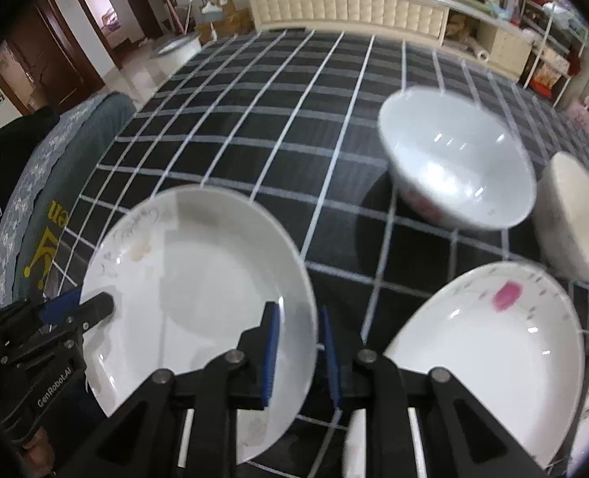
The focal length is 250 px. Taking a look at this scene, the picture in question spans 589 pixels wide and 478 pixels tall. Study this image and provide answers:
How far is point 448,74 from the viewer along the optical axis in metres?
0.23

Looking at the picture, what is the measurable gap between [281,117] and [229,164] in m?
0.07

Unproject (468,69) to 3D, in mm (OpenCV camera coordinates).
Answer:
(263, -263, 233)

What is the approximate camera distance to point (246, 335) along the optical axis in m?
0.09

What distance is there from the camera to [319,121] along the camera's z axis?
0.20 m

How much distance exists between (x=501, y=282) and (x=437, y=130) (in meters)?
0.11

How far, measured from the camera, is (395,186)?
0.547 feet

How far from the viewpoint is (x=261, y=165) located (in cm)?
18.9

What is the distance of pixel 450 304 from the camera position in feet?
0.34

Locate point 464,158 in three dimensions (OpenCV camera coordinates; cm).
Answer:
(12.7, -6.2, 14.5)

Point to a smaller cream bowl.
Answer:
[575, 215]

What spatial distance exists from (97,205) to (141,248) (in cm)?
13.0

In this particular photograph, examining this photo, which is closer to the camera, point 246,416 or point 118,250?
point 246,416

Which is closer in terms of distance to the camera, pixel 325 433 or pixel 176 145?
pixel 325 433

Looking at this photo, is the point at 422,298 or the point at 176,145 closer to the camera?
the point at 422,298

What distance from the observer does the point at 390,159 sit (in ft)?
0.39

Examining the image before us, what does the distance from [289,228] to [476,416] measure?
14.7 centimetres

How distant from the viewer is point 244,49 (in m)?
0.30
